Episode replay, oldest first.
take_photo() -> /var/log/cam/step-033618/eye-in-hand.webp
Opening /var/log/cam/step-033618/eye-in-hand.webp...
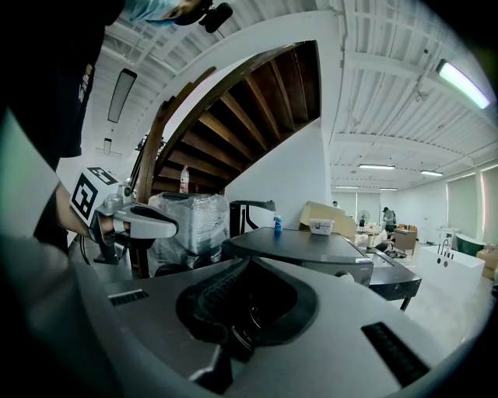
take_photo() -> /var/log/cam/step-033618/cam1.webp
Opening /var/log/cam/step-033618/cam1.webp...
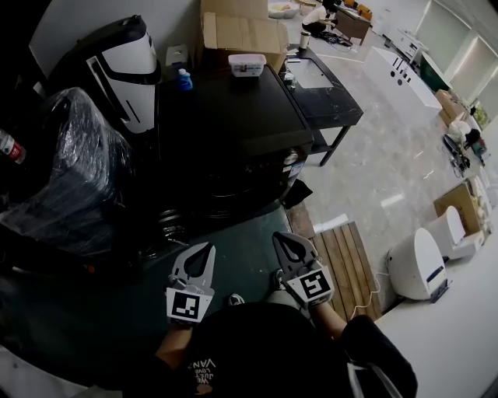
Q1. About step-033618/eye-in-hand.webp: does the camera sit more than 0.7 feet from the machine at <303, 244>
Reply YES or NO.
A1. YES

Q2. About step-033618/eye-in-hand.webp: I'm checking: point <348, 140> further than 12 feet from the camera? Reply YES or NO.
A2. NO

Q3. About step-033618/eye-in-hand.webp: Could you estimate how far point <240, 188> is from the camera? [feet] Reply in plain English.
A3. Point <240, 188> sits about 7 feet away.

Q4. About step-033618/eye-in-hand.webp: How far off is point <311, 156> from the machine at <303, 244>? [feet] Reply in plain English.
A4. They're about 5 feet apart.

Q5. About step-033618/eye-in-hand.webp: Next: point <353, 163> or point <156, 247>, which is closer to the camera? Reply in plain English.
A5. That would be point <156, 247>.

